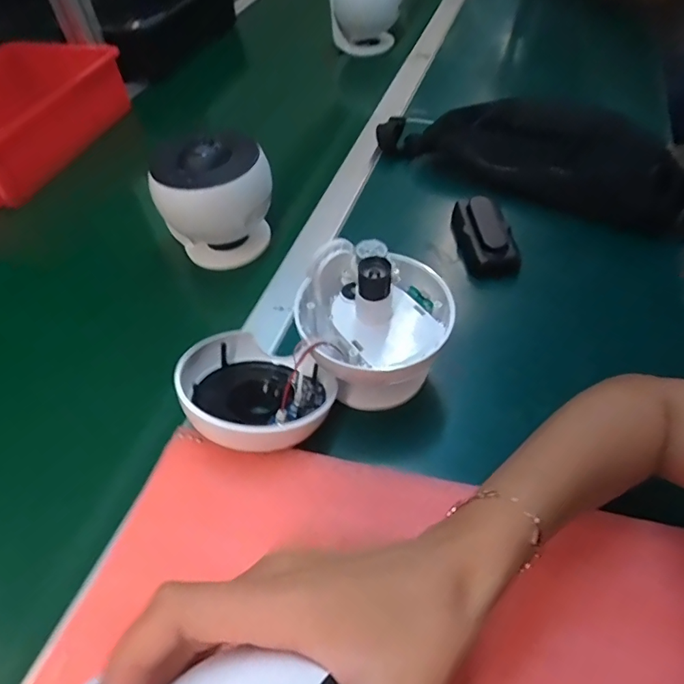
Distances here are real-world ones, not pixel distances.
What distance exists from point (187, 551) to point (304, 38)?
972mm

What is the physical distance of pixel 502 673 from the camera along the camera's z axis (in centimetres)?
27.7

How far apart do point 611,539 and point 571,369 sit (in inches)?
15.32

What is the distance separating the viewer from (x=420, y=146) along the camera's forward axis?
63.2cm

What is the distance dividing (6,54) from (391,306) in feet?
2.535

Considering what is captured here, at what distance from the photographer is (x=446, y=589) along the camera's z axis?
18.1 centimetres

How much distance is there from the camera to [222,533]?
33.8 cm

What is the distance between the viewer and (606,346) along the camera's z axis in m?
0.626

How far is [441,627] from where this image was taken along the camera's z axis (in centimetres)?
16.9

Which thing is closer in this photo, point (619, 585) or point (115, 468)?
point (619, 585)

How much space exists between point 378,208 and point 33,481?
51.8 centimetres

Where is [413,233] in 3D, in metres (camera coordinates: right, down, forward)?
(0.081, -0.123, 0.564)

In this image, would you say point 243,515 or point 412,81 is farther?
point 412,81

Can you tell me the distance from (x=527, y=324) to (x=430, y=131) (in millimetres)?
278

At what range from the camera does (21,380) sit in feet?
1.928

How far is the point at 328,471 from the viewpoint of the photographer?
1.165ft

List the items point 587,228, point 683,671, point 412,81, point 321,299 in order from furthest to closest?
1. point 412,81
2. point 587,228
3. point 321,299
4. point 683,671

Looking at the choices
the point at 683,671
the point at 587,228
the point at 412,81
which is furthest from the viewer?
the point at 412,81

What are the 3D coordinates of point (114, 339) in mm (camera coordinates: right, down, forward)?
(-284, -4, 621)

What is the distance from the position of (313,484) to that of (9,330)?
45.8 cm

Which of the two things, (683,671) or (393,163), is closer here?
(683,671)

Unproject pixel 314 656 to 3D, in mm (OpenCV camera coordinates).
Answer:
(-9, 101, 159)

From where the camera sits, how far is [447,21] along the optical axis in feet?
3.401
